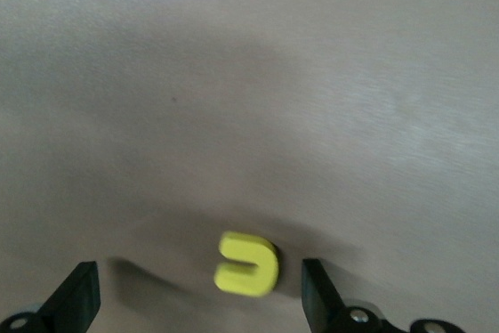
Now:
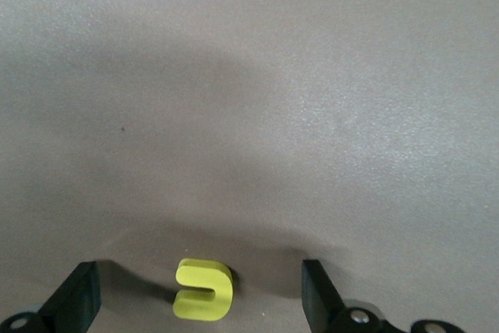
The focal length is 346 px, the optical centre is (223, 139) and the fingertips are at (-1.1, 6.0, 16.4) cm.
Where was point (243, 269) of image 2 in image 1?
[282, 248]
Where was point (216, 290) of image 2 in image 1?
[260, 265]
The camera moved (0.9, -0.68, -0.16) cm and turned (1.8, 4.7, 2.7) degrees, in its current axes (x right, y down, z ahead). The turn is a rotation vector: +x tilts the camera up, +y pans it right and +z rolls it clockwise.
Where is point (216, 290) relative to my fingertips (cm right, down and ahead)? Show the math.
Same point in image 1: (260, 265)
Lens distortion: small
Corrected for the turn = (260, 265) rotated by (-1.8, -4.7, -2.7) degrees = (238, 275)
Shift in x = 238 - 216 = 22 px
Pixels from centre = 238 - 223 = 15 px
Depth = (focal length · move right - pixels from centre · move ahead) / shift = (346 · 0.9 - 15 · (-0.16)) / 22 = (311.4 - (-2.4)) / 22 = 313.8 / 22 = 14.3 cm
Right of the camera = (x - centre x) · depth / focal length = (216 - 223) · 14.3 / 346 = -0.3 cm
Down from the camera = (y - centre y) · depth / focal length = (290 - 139) · 14.3 / 346 = 6.2 cm
Offset = (right, down, depth) - fingertips = (-0.3, 6.2, 14.3) - (-1.1, 6.0, 16.4) = (0.8, 0.2, -2.1) cm
If I closed now, would that point be between the fingertips? yes
